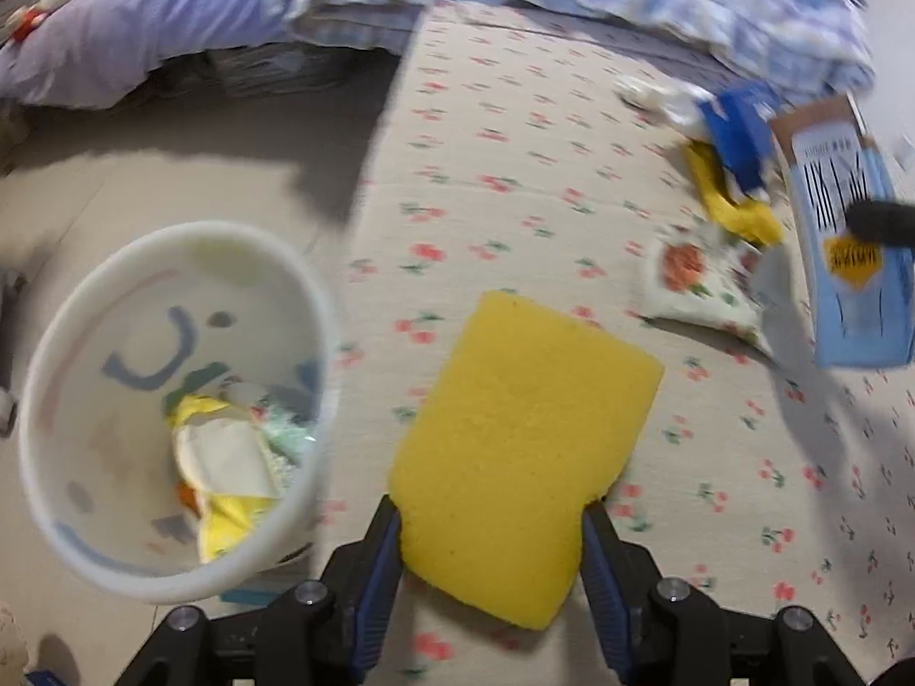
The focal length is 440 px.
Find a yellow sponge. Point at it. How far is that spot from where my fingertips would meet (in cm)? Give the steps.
Where the fingertips would meet: at (489, 513), depth: about 13.1 cm
Yellow sponge: at (533, 414), depth: about 12.1 cm
Ahead = object depth - fingertip depth = 12.1 - 13.1 = -1.0 cm
Right of the fingertips: about 1.2 cm
Down from the fingertips: about -3.0 cm
Total distance = sqrt(ahead^2 + right^2 + down^2) = sqrt((-1.0)^2 + 1.2^2 + (-3.0)^2) = 3.4 cm
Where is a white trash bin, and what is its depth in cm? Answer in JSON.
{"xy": [195, 303], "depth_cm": 22.8}
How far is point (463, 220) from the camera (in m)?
0.20
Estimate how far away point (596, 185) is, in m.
0.22
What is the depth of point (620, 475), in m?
0.16
